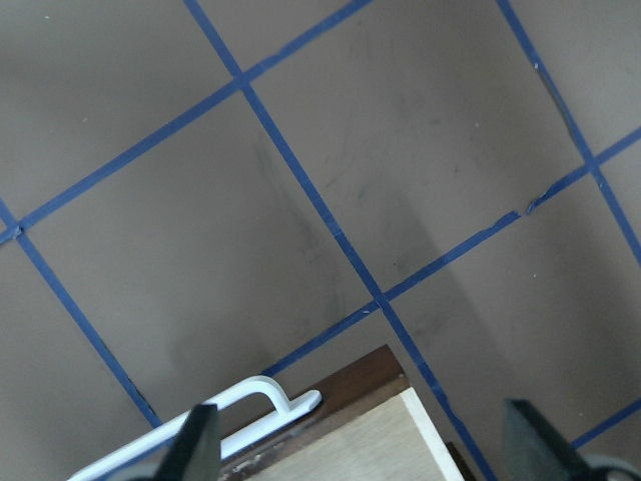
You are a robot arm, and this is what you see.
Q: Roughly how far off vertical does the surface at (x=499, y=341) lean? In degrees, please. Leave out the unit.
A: 90
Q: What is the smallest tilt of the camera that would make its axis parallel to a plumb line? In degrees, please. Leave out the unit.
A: 8
